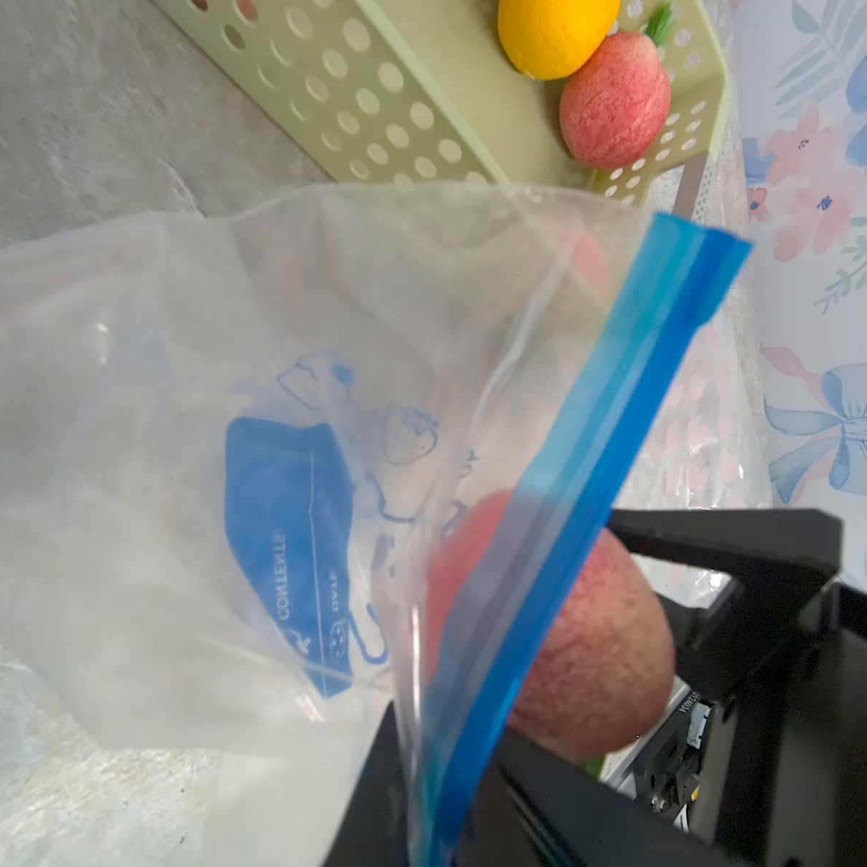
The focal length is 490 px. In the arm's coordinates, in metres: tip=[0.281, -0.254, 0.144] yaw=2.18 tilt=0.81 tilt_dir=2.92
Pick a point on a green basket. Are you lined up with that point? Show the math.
Green basket: pixel (391, 85)
Going straight down, the gripper lands at: (432, 716)
Gap right in the picture ≈ 0.026 m (as if seen from straight overhead; perspective puts the point's pixel left of the landing spot)
Gap up in the picture ≈ 0.165 m
Picture right, in the arm's axes = (cos(yaw), sin(yaw)) = (cos(2.18), sin(2.18)) = (-0.572, 0.820)
Picture up, in the arm's axes = (-sin(yaw), cos(yaw)) = (-0.820, -0.572)
Move = gap right × picture right + gap up × picture up = 0.026 × (-0.572, 0.820) + 0.165 × (-0.820, -0.572) = (-0.150, -0.073) m
Target = tip + move = (0.281, -0.254) + (-0.150, -0.073) = (0.131, -0.327) m
Length of the move = √((-0.150)² + (-0.073)²) = 0.167 m
Lined up (within 0.02 m)? 0.167 ≥ 0.02, so no
